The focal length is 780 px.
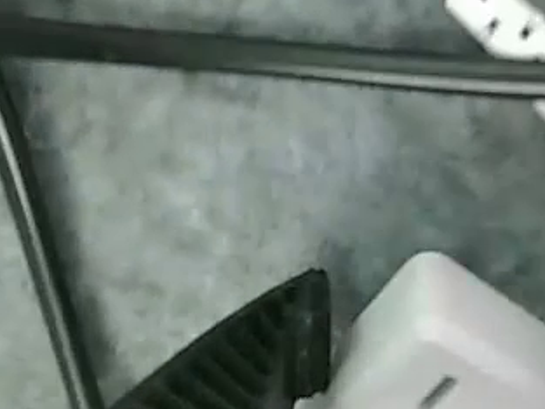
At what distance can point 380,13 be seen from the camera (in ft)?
0.366

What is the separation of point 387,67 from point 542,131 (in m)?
0.029

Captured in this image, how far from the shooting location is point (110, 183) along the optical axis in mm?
123

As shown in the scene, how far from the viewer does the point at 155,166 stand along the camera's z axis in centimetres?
12.2

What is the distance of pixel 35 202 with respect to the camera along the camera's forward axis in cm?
12.2

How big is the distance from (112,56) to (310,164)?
3.2 centimetres

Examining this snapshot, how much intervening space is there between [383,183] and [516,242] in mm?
23

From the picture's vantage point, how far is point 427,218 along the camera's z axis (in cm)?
12.0

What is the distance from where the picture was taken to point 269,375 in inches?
4.15

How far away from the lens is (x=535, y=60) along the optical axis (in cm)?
9.7

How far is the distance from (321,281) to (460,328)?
2.5 centimetres

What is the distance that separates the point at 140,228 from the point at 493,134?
0.056m

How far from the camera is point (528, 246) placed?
4.70 inches

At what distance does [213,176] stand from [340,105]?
0.073ft

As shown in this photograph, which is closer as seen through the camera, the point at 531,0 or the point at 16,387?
the point at 531,0

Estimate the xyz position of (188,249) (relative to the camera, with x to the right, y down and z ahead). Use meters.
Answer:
(-0.013, 0.007, 0.125)

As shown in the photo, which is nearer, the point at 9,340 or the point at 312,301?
the point at 312,301

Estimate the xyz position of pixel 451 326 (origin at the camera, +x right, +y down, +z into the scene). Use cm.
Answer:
(2.2, 1.5, 9.7)

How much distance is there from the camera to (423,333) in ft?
0.319

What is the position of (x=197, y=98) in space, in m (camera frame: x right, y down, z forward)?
(-0.011, -0.016, 0.118)
